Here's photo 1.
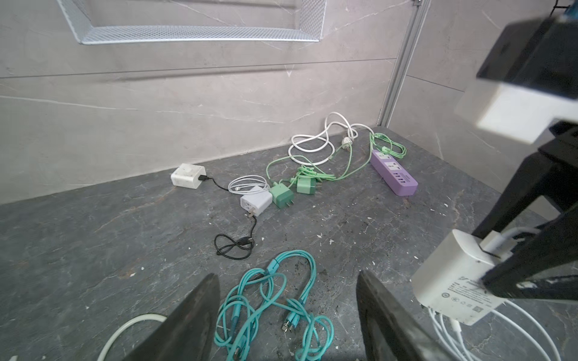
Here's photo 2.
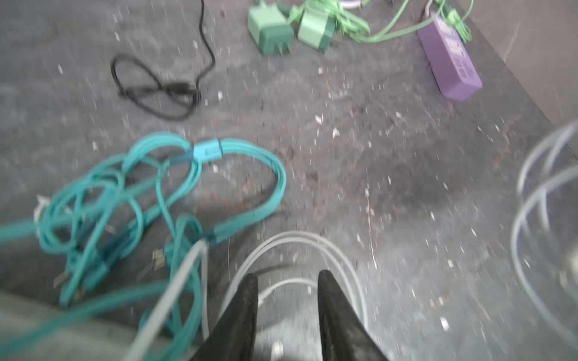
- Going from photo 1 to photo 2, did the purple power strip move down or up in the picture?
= up
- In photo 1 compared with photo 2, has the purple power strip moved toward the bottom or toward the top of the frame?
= toward the bottom
